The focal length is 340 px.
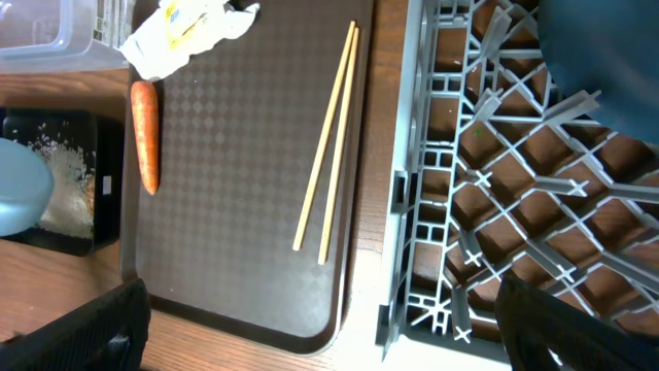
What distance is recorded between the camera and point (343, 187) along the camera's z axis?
13.33 inches

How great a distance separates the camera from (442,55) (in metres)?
0.305

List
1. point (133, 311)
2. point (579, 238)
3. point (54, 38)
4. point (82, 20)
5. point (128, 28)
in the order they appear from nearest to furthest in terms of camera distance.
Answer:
point (133, 311), point (579, 238), point (82, 20), point (128, 28), point (54, 38)

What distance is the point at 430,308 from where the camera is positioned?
0.305 m

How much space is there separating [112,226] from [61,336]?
42.7 centimetres

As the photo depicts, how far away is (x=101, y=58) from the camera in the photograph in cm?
39.9

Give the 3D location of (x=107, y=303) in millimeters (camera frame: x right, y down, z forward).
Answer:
(-57, 31, 86)

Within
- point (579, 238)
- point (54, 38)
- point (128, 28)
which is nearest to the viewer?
point (579, 238)

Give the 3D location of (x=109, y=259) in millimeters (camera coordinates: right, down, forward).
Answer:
(-300, 104, 459)

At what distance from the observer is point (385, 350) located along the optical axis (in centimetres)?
24.2

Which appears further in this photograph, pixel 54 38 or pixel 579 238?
pixel 54 38

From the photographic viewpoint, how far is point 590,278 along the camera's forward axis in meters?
0.275

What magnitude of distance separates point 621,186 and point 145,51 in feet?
1.622

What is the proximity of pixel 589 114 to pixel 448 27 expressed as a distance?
13.7cm

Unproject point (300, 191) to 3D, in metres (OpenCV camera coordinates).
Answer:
(-0.028, 0.008, 0.357)

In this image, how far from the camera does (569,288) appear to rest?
26.4cm

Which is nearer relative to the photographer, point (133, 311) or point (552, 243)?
point (133, 311)

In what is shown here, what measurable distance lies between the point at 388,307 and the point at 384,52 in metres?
0.234

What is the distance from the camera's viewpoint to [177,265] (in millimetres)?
416

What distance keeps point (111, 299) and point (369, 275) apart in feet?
0.909

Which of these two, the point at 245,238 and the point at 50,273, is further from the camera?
the point at 50,273

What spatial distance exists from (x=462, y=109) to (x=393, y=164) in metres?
0.115

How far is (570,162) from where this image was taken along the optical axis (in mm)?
266
